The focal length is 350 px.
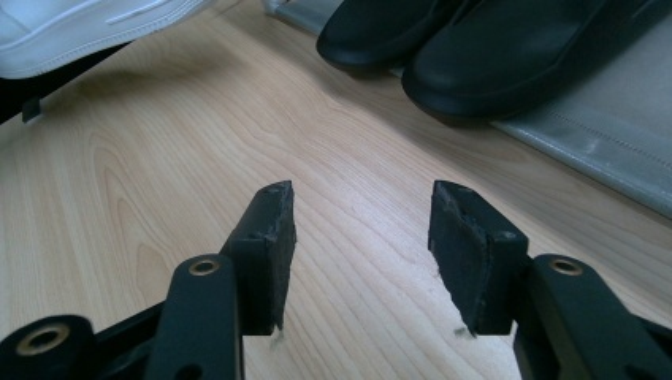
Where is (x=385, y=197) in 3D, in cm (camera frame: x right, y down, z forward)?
(3.2, 0.5, 21.9)

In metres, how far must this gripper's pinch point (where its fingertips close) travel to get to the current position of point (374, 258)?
0.093

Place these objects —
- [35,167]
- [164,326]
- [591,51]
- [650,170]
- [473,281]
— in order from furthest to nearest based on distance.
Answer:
[35,167], [591,51], [650,170], [473,281], [164,326]

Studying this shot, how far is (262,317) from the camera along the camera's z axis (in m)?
0.076

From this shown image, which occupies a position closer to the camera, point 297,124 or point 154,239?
point 154,239

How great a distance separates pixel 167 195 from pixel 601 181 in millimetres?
292

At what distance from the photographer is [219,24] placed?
41.2 centimetres

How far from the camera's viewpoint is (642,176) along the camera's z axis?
0.180 meters

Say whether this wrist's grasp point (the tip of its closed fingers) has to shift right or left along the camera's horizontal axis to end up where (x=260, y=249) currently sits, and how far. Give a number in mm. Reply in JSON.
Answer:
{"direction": "left", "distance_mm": 24}

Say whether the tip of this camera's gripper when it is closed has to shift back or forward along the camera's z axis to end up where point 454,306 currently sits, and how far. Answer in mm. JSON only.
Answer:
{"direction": "forward", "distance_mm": 61}

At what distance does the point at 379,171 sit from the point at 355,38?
0.107 m

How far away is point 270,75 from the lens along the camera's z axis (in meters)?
0.327

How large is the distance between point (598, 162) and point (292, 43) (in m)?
0.280

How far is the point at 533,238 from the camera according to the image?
0.182 meters

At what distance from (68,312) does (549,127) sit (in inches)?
13.27

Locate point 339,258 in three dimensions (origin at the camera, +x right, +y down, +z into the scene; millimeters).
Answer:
(3, 41, 204)

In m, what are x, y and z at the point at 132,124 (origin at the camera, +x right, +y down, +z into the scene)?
(-0.202, -0.065, 0.342)

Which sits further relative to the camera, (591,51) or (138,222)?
(138,222)

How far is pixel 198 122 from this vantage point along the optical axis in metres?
0.314

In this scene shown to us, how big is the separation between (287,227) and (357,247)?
0.120 meters

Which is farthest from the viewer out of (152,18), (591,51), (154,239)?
(152,18)

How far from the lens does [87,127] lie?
361 mm

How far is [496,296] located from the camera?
0.243ft

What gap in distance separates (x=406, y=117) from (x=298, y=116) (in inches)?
3.47

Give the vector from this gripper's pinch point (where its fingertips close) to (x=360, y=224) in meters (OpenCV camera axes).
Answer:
(0.007, 0.015, 0.101)

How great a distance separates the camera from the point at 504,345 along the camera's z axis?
0.520 ft
